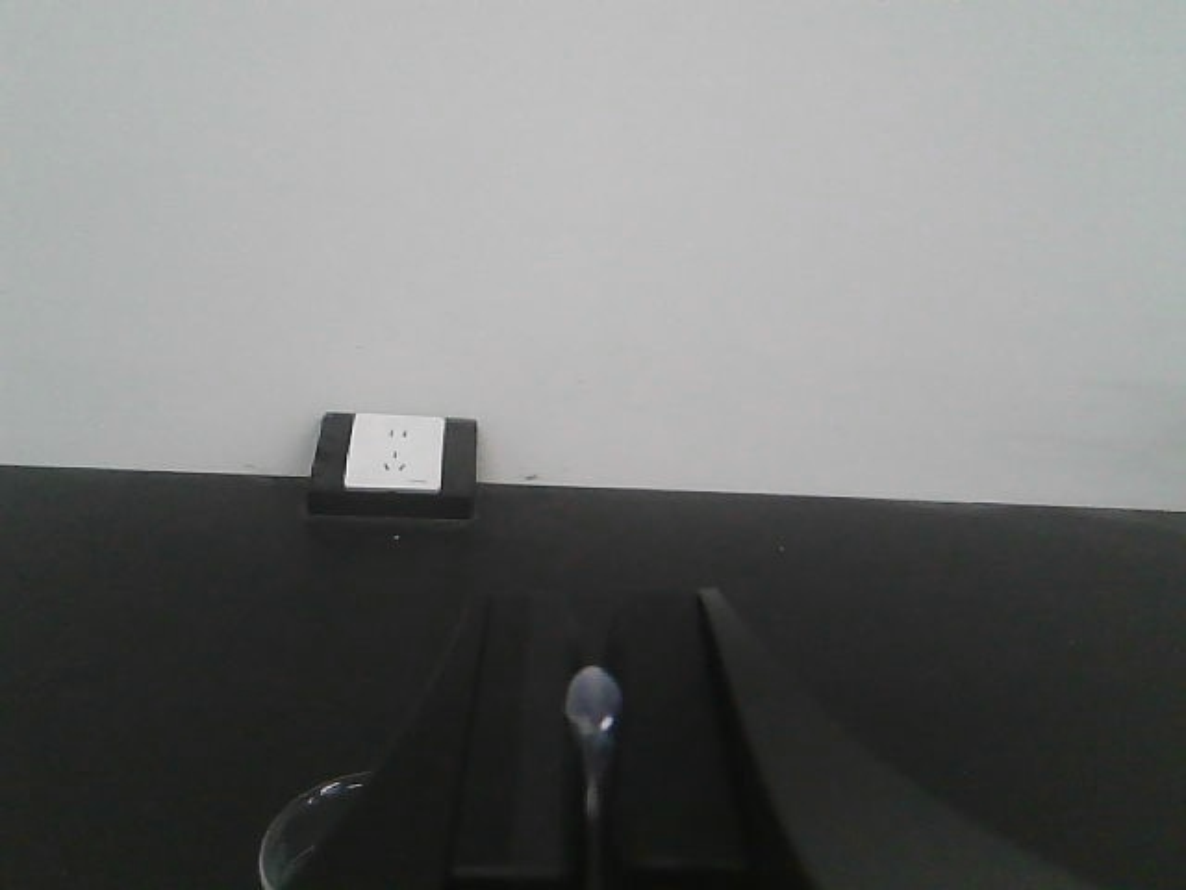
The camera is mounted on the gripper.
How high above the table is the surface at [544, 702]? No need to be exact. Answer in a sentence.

It's 30 centimetres up.

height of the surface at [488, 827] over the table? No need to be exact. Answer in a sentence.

Its height is 30 centimetres.

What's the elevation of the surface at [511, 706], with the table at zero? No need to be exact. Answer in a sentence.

It's 30 centimetres up.

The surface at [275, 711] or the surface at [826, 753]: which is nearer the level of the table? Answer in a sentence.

It's the surface at [275, 711].

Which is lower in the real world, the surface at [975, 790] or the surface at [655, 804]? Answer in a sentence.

The surface at [975, 790] is lower.

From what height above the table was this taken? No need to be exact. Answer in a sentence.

The camera is at 36 centimetres.

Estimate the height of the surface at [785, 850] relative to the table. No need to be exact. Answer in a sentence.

Its height is 31 centimetres.

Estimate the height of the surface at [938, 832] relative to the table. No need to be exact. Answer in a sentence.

It's 31 centimetres up.

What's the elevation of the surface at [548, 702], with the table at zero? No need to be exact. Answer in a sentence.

It's 30 centimetres up.

